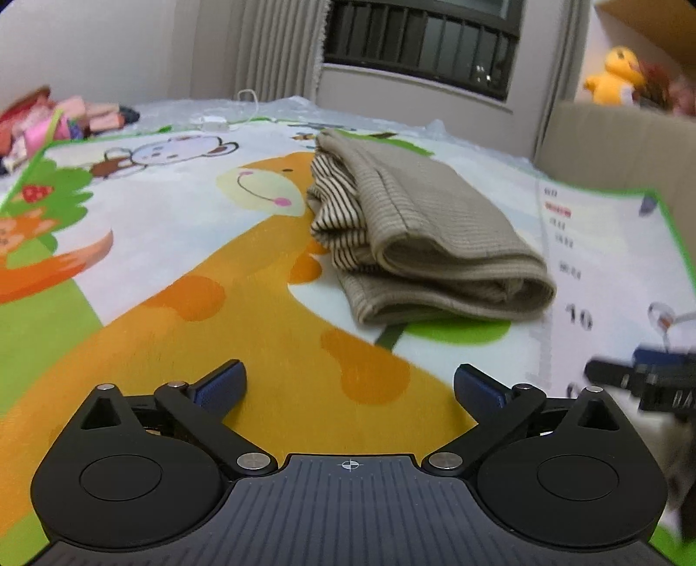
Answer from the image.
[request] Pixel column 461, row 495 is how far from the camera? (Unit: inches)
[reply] Estimated at 2 in.
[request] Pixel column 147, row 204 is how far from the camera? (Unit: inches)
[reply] Estimated at 11 in.
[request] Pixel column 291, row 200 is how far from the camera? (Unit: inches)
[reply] Estimated at 13 in.
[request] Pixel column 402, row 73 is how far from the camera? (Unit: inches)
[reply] Estimated at 72 in.
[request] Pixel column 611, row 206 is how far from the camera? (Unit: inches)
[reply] Estimated at 20 in.
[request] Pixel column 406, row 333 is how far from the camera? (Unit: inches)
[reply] Estimated at 8 in.
